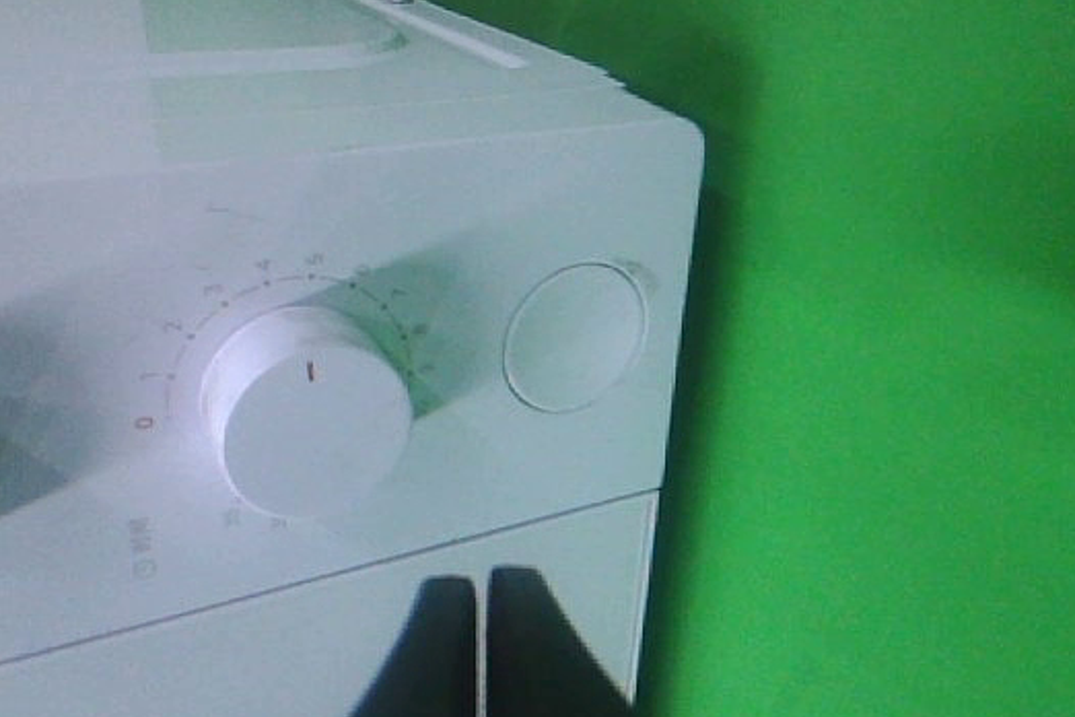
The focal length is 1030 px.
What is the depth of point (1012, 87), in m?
0.165
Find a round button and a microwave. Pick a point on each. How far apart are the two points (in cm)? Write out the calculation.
Round button: at (573, 336), depth ≈ 21.4 cm
Microwave: at (213, 106), depth ≈ 20.7 cm
Offset across the image ≈ 8.6 cm
Depth offset = 21.4 - 20.7 = 0.7 cm
Distance = √(offset across the image² + depth offset²) = √(8.6² + 0.7²) = 8.6 cm
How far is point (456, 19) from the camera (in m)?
0.309
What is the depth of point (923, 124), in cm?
18.2
